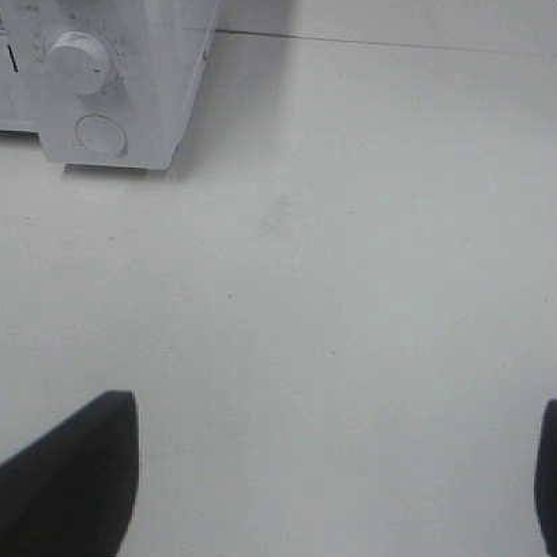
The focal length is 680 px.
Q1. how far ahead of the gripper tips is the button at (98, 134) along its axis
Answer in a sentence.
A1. Only counting the approach direction, the button at (98, 134) is forward of the fingertip plane by 40.0 centimetres.

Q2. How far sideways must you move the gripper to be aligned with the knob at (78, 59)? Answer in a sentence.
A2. The lateral move that lines the hand up with the knob at (78, 59) is 16.3 centimetres left.

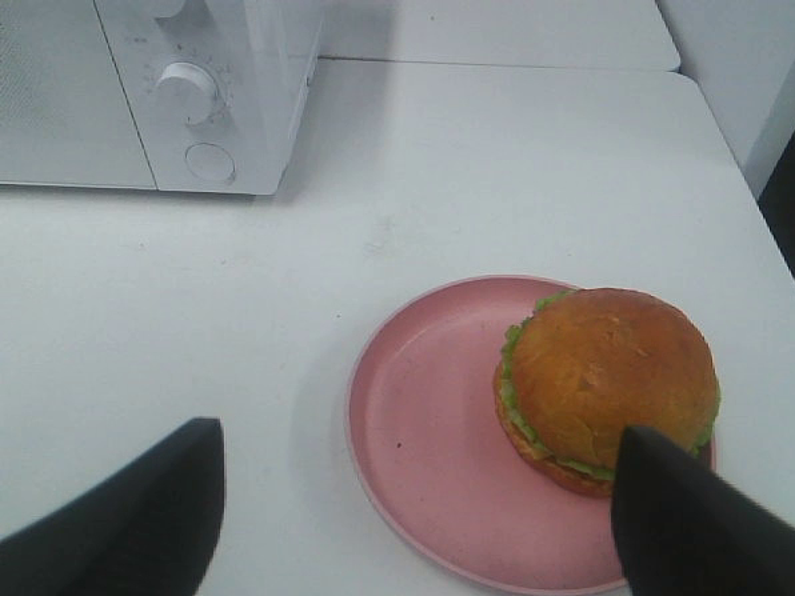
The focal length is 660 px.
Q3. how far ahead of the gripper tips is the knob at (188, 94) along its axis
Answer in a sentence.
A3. Only counting the approach direction, the knob at (188, 94) is forward of the fingertip plane by 36.1 centimetres.

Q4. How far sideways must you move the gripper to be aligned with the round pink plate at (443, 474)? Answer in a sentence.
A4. The lateral move that lines the hand up with the round pink plate is 1.3 centimetres right.

